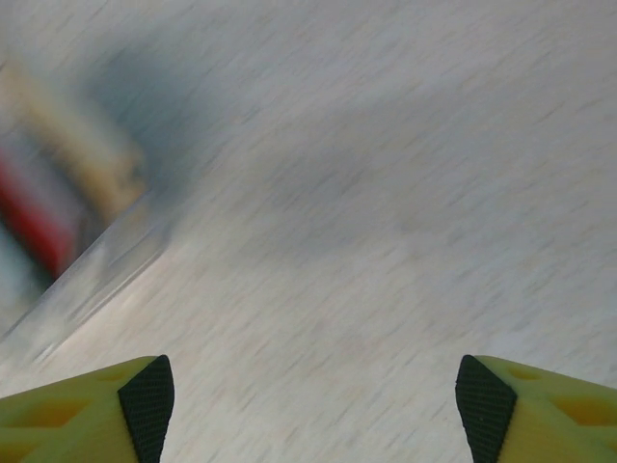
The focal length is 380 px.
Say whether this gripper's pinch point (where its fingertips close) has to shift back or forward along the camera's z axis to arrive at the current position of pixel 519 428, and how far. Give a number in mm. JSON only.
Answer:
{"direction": "back", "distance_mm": 26}

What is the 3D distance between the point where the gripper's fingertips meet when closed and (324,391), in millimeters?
131

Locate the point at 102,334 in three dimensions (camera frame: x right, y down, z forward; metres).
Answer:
(-0.119, 0.057, 0.215)

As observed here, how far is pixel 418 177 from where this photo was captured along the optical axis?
0.24m

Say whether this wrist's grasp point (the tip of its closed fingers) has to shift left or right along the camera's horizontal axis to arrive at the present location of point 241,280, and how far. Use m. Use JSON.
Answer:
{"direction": "left", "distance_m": 0.042}

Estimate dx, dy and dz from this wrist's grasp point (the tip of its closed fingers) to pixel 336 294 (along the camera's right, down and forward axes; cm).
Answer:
(1.5, 0.1, 13.2)

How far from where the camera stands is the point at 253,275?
8.89 inches

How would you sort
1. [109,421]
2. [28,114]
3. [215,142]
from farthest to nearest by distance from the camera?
1. [215,142]
2. [28,114]
3. [109,421]

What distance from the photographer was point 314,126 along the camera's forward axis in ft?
0.82

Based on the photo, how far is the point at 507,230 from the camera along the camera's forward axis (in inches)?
9.34

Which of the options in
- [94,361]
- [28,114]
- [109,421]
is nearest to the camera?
[109,421]

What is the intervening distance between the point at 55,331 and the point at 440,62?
301mm

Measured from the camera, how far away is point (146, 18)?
26.4cm

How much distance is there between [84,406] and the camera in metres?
0.07

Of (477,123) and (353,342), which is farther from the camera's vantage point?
(477,123)

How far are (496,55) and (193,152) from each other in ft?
0.73

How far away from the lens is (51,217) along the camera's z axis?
0.551 feet

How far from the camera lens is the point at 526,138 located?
0.25 metres

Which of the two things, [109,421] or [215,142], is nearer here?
[109,421]

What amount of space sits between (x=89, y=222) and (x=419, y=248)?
0.593ft

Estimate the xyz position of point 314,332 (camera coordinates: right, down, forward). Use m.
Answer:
(0.003, 0.056, 0.220)

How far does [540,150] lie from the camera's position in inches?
9.88

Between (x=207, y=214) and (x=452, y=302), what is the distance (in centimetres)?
15.8

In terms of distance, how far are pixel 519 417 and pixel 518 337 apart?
0.18 m

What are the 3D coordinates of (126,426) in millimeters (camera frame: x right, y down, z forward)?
(-36, 37, 73)

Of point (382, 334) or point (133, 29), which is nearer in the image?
point (382, 334)

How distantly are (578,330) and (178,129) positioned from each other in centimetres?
27.8
